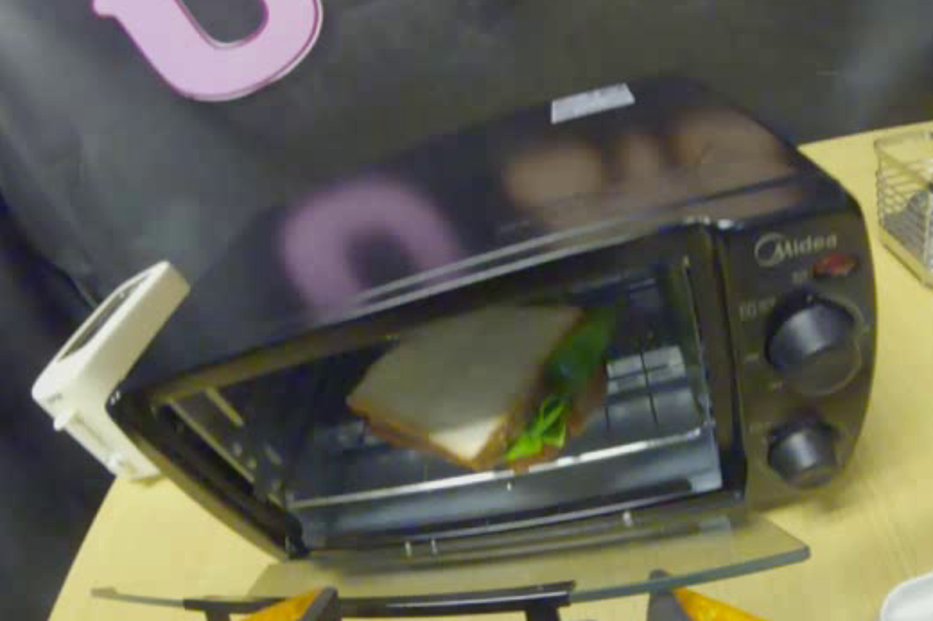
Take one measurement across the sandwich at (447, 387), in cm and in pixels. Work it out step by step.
True size ≈ 13.8 cm
Edges: (356, 387), (605, 387)
Size in pixels = 605 − 356 = 249 px
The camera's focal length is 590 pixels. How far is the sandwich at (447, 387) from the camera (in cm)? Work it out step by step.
Distance = focal length × true size ÷ size in pixels = 590 × 13.8 ÷ 249 = 32.7 cm
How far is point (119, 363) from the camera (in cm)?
48.9
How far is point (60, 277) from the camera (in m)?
0.81
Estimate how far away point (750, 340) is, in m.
0.21
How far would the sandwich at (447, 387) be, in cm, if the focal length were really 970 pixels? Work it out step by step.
Distance = focal length × true size ÷ size in pixels = 970 × 13.8 ÷ 249 = 53.8 cm
